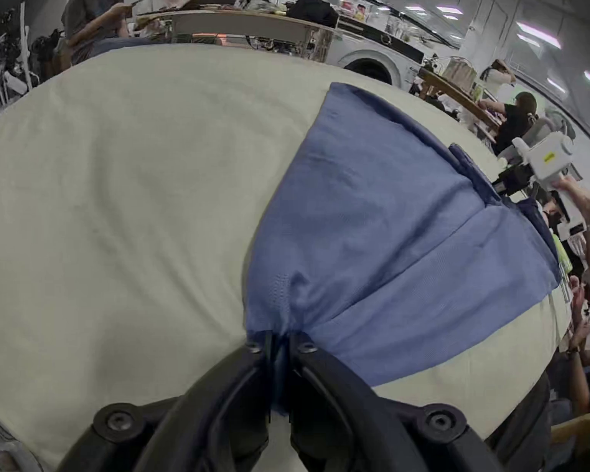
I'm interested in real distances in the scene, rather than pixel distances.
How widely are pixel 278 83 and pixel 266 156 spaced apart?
0.810ft

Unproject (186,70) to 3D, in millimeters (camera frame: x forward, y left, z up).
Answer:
(293, 193, 309)

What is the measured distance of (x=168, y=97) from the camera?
20.9 centimetres

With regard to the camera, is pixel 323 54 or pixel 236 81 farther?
pixel 323 54

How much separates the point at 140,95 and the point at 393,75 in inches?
56.19

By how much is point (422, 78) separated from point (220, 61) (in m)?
1.37

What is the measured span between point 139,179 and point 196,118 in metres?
0.10

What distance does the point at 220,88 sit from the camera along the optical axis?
25.1 cm

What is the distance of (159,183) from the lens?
13.2cm

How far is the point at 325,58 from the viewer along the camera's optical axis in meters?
0.98

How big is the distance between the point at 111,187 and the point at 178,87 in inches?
8.34

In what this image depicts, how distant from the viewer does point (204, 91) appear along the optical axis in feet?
0.78

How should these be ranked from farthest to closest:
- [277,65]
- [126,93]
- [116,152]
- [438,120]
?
[438,120] → [277,65] → [126,93] → [116,152]

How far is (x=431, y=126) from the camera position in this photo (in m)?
0.48

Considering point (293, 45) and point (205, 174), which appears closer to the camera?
point (205, 174)

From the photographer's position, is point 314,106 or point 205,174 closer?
point 205,174

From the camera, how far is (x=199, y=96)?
0.22 m

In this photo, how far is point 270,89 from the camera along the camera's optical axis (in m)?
0.29

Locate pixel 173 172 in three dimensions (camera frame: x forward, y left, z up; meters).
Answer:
(0.140, 0.089, 0.048)

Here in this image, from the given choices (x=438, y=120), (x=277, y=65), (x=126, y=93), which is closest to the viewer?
(x=126, y=93)

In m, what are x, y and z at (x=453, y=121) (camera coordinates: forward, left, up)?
(0.852, -0.840, 0.595)

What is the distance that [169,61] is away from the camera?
1.105 feet

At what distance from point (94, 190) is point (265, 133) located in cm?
16.0
